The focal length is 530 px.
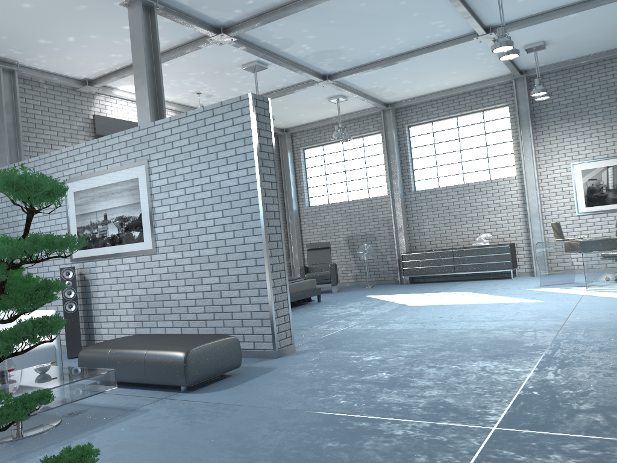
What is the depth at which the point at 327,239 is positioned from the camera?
13.0m

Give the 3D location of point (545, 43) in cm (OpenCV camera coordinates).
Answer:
(397, -315, 895)

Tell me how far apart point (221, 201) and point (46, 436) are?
2.64m

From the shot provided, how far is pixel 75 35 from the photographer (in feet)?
22.6

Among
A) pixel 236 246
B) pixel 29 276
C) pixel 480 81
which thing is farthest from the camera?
pixel 480 81

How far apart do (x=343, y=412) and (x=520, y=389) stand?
1106 millimetres

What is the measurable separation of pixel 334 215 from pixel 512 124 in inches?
175

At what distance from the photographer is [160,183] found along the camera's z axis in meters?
5.70

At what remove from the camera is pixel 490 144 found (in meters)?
11.1

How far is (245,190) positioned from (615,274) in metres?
5.44

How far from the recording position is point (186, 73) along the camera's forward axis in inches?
341

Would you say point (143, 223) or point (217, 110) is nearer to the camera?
point (217, 110)

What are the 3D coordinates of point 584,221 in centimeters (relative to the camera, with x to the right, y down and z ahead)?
(522, -19, 1010)

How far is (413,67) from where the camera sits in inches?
374

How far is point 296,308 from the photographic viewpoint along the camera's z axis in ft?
29.5

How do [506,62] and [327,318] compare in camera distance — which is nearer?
[327,318]

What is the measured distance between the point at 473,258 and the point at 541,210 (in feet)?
5.18

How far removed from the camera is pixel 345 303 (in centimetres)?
899

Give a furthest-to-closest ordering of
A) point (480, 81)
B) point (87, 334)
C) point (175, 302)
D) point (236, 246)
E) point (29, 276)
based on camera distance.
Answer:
point (480, 81) > point (87, 334) > point (175, 302) > point (236, 246) > point (29, 276)

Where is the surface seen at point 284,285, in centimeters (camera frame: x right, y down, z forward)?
(-24, 52, 518)

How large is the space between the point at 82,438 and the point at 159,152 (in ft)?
10.7

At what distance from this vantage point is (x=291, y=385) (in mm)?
3913

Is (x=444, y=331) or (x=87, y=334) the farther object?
(x=87, y=334)
